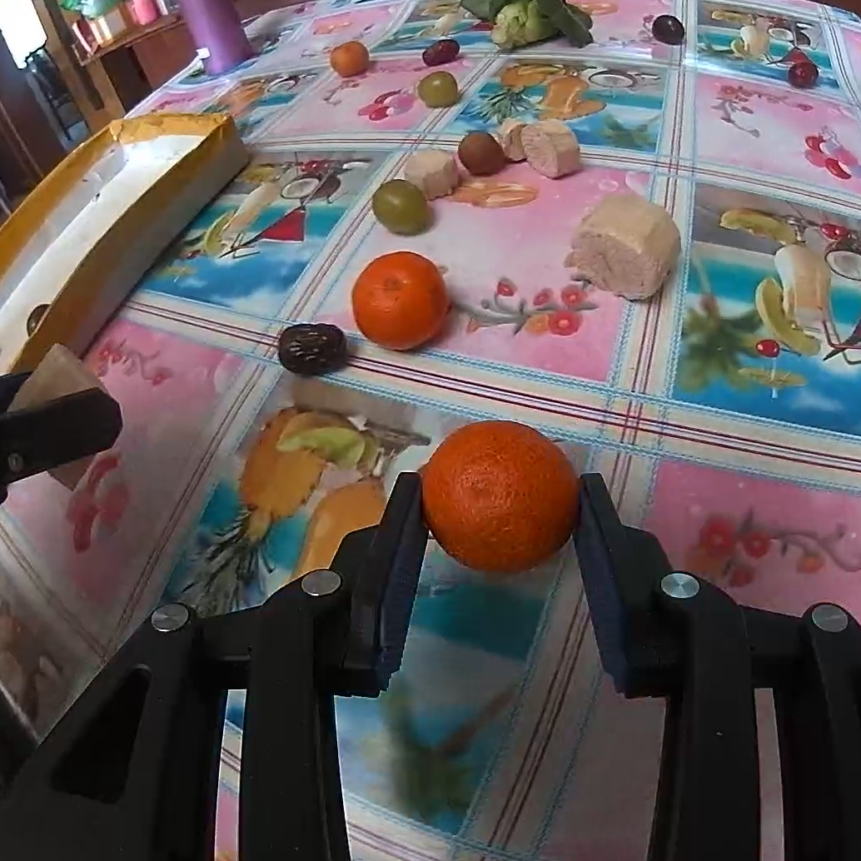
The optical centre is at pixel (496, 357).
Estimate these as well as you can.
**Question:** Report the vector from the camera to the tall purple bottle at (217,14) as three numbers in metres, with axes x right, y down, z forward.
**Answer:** (-0.311, -0.384, 0.420)

